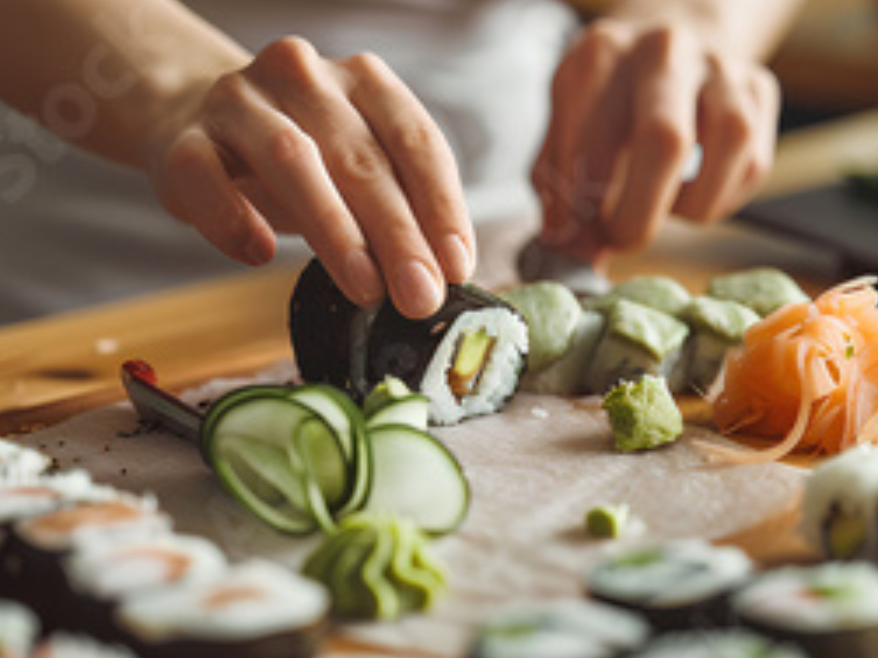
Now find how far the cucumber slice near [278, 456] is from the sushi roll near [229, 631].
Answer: 0.125 m.
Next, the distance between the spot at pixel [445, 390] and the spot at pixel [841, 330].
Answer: 0.124 m.
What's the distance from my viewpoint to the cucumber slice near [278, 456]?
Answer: 0.850 m.
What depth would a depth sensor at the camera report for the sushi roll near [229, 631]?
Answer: 0.731 m.
